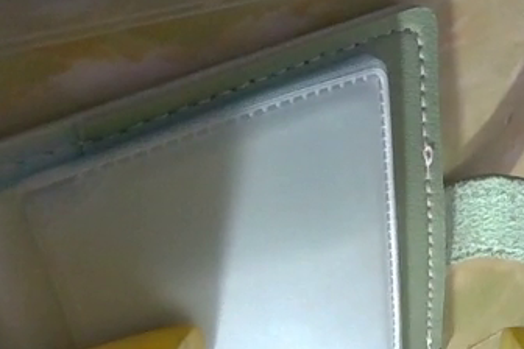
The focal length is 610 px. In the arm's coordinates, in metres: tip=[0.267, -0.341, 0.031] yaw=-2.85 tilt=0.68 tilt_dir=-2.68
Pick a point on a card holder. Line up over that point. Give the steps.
Card holder: at (234, 253)
Going straight down, the gripper lands at: (316, 289)
Gap right in the picture ~ -0.014 m
Gap up in the picture ~ 0.014 m
Picture right, in the arm's axes = (cos(yaw), sin(yaw)) = (cos(-2.85), sin(-2.85)) = (-0.958, -0.287)
Picture up, in the arm's axes = (-sin(yaw), cos(yaw)) = (0.287, -0.958)
Move = gap right * picture right + gap up * picture up = -0.014 * (-0.958, -0.287) + 0.014 * (0.287, -0.958) = (0.017, -0.009) m
Goal = tip + move = (0.267, -0.341) + (0.017, -0.009) = (0.284, -0.350) m
Distance to move = sqrt(0.017**2 + (-0.009)**2) = 0.019 m
Already lined up (within 0.02 m)? 0.019 < 0.02, so yes
